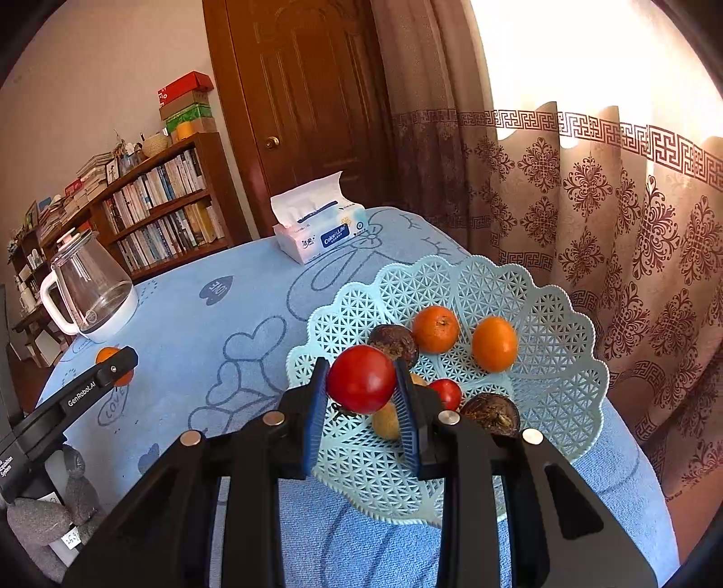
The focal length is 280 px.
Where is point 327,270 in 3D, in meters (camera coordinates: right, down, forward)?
(-0.041, -0.035, 0.366)

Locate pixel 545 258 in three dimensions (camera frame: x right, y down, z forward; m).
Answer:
(0.544, -0.111, 0.674)

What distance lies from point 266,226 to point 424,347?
1350mm

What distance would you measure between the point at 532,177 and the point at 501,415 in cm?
67.3

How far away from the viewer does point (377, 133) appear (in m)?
1.175

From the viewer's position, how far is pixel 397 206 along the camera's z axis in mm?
1237

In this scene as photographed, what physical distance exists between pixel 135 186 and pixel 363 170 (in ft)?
3.926

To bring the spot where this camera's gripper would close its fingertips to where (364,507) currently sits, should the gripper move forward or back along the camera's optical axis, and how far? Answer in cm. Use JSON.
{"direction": "back", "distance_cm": 2.8}

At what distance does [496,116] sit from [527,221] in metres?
0.292

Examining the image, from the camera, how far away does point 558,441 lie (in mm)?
116

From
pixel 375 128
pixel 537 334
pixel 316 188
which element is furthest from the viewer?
pixel 375 128

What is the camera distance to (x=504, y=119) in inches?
20.12

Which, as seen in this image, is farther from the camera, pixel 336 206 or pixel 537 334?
pixel 336 206

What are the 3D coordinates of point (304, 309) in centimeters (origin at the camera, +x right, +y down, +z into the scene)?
(-6.2, 1.4, 31.0)

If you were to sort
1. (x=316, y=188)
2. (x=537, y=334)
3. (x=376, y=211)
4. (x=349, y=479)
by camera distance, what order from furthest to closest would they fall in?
(x=376, y=211)
(x=316, y=188)
(x=537, y=334)
(x=349, y=479)

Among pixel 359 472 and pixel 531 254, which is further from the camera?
pixel 531 254

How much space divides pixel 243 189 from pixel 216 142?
0.297m

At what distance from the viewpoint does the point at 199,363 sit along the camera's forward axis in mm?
267

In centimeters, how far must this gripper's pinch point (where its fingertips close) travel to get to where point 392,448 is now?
7.7

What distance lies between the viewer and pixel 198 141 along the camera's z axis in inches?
35.40

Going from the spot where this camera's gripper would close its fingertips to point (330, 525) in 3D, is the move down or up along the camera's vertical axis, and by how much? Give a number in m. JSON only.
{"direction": "down", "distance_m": 0.107}

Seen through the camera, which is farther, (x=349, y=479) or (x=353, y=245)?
(x=353, y=245)

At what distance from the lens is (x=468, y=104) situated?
71.8cm

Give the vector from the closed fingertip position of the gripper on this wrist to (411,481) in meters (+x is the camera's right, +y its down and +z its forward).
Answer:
(0.030, 0.073, 0.008)

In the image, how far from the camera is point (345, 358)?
0.360ft

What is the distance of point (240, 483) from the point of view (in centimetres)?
5.0

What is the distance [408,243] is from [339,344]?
0.218 m
